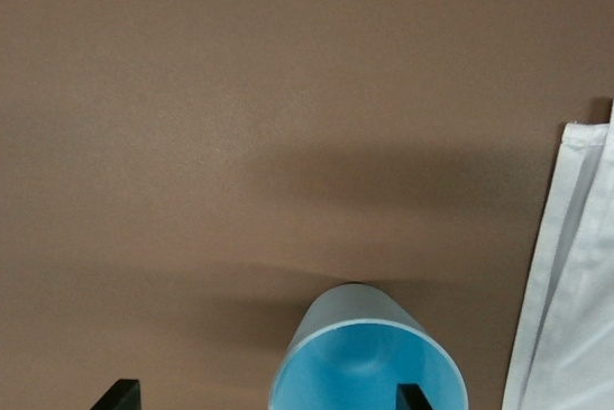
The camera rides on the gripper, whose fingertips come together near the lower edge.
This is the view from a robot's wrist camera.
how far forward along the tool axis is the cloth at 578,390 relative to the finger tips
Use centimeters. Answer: 7.9 cm
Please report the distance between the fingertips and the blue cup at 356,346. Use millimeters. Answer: 97 mm
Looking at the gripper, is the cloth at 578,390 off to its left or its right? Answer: Right
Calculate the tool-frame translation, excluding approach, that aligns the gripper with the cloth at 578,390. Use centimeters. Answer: Right: 17.1 cm and down: 3.1 cm
